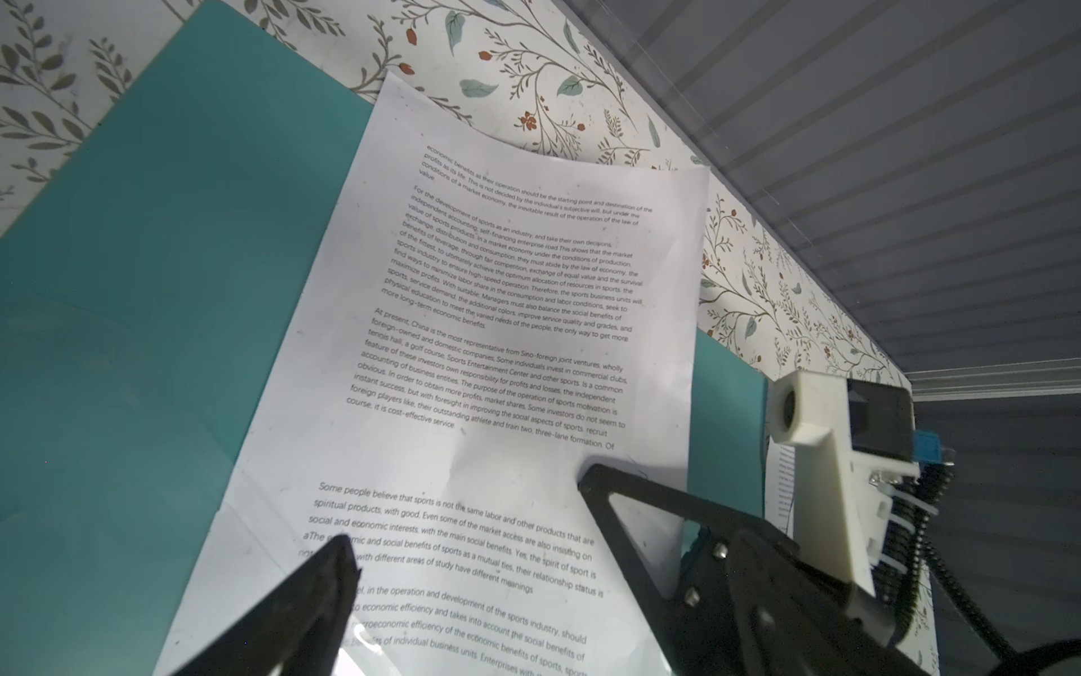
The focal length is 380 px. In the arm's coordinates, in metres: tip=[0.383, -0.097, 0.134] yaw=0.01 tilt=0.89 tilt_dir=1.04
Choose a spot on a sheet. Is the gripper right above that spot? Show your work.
Sheet: pixel (486, 355)
Where the gripper would land: (409, 504)
Gap right in the picture ≈ 0.038 m
Gap up in the picture ≈ 0.076 m
Picture right, in the arm's axes = (cos(yaw), sin(yaw)) = (cos(0.01), sin(0.01)) = (1.000, 0.010)
Picture up, in the arm's axes = (-sin(yaw), cos(yaw)) = (-0.010, 1.000)
Move = gap right × picture right + gap up × picture up = 0.038 × (1.000, 0.010) + 0.076 × (-0.010, 1.000) = (0.037, 0.076) m
Goal = tip + move = (0.383, -0.097) + (0.037, 0.076) = (0.420, -0.021) m
Distance to move = √(0.037² + 0.076²) = 0.085 m
Lined up (within 0.02 m)? 0.085 ≥ 0.02, so no
